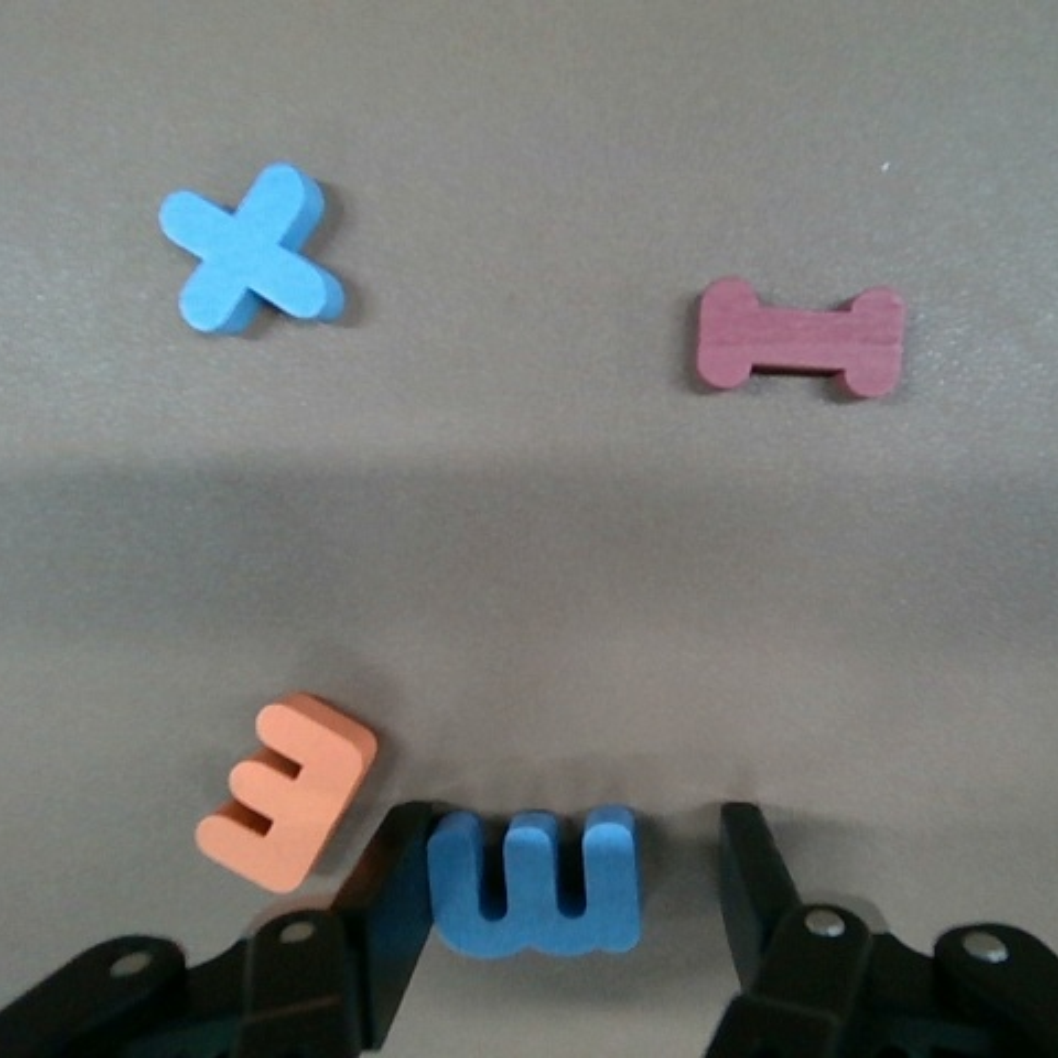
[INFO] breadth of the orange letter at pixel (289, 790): 0.8 inches
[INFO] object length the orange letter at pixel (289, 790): 1.3 inches
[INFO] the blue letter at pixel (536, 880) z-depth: 5.7 inches
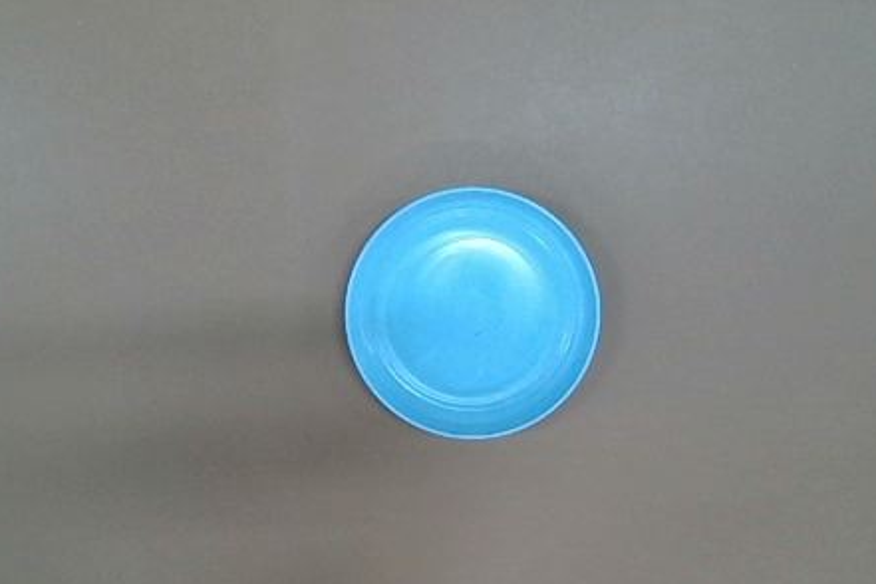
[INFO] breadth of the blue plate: 7.8 inches
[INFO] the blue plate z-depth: 24.2 inches
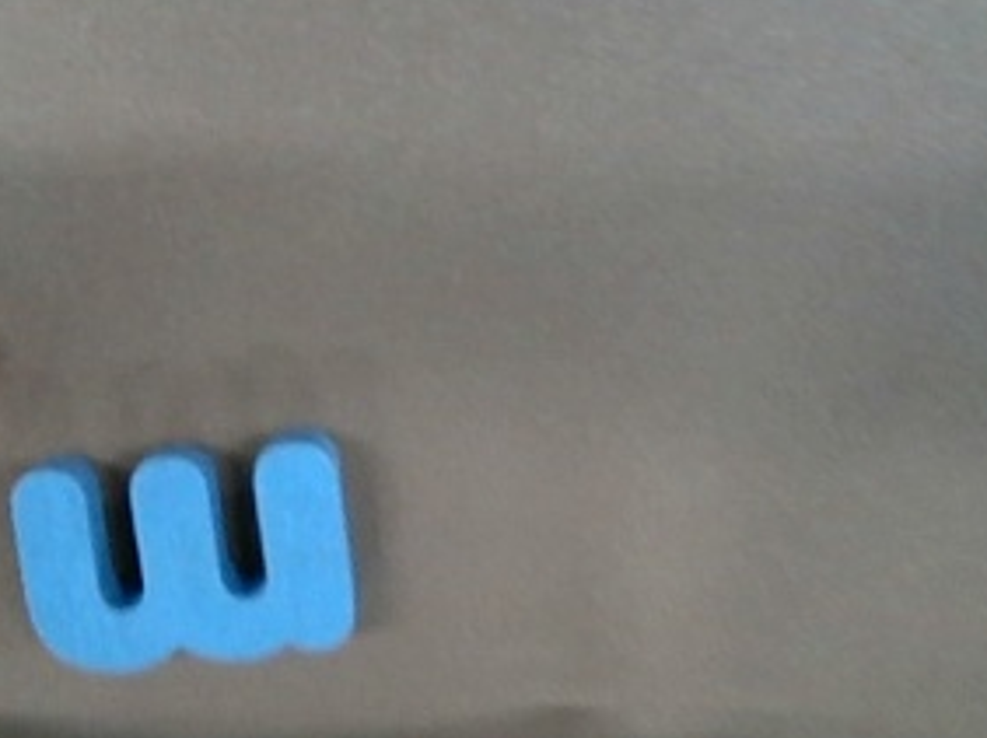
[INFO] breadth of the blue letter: 0.9 inches
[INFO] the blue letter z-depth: 5.8 inches
